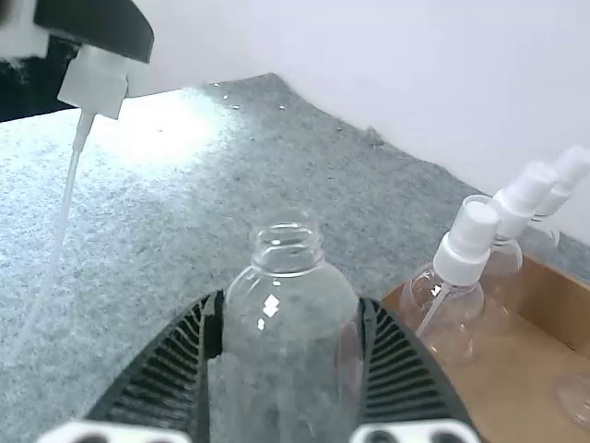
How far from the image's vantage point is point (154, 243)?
356 mm

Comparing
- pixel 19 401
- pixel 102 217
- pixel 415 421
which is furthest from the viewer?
pixel 102 217

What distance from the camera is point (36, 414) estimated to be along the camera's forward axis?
0.23 meters

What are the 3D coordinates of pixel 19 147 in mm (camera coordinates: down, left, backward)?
(-80, 301, -442)

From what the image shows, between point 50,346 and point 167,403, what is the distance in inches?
9.09

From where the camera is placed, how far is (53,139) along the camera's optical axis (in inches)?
18.16

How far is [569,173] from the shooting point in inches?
9.78

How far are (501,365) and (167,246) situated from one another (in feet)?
0.93

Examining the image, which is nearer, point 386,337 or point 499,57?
point 386,337

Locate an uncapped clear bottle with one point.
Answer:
(290, 315)

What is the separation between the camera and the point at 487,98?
49.0cm

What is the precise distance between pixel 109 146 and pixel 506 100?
45.6 centimetres

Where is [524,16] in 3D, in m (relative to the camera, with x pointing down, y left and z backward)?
(-0.212, -0.227, -0.429)

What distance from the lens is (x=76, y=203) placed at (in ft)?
1.26

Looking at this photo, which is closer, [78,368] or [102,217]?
[78,368]

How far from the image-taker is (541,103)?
45.3 cm

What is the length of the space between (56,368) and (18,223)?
0.518 ft

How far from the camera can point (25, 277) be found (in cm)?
31.0
